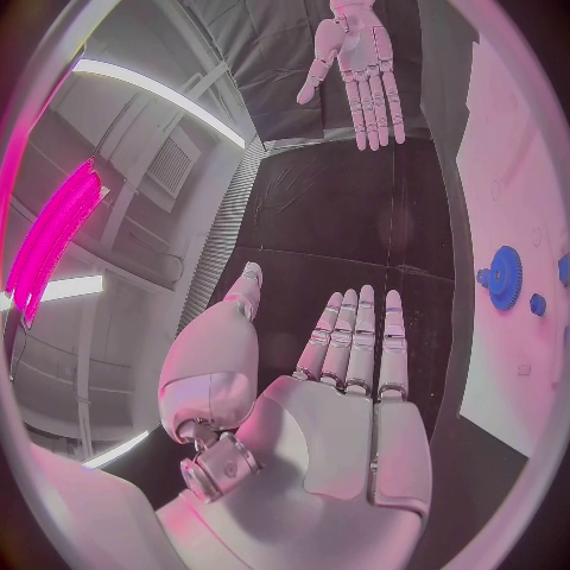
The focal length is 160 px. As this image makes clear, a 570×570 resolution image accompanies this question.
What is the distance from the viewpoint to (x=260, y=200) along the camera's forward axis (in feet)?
3.887

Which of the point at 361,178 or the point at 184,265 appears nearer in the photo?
the point at 361,178

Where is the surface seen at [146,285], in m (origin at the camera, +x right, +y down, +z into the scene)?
(-1.401, -0.002, 1.240)

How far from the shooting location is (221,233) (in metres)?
1.302

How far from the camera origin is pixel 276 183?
1157 mm

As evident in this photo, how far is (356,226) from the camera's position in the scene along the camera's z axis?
0.790m

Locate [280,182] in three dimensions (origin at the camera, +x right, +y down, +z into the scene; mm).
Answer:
(-55, -633, 1136)

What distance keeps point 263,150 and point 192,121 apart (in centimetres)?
104.0

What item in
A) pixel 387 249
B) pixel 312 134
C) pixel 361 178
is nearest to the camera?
pixel 387 249

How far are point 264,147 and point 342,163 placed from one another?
904 mm

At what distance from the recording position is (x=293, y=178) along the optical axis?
108.4 centimetres

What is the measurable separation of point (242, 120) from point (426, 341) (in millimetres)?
2872

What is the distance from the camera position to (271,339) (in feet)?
2.547

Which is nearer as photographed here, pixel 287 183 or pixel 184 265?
pixel 287 183

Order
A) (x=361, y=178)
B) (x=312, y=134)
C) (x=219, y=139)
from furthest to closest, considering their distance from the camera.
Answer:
(x=219, y=139) → (x=312, y=134) → (x=361, y=178)

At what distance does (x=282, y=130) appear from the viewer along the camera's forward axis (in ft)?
3.688

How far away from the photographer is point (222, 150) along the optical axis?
1704 mm

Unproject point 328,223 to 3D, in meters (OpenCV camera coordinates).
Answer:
(0.227, -0.280, 0.866)

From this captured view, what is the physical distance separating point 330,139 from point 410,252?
90.4cm

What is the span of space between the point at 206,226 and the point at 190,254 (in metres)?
0.291

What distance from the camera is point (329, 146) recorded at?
1019 mm

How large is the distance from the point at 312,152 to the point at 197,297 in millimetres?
1316

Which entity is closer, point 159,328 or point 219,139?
point 159,328
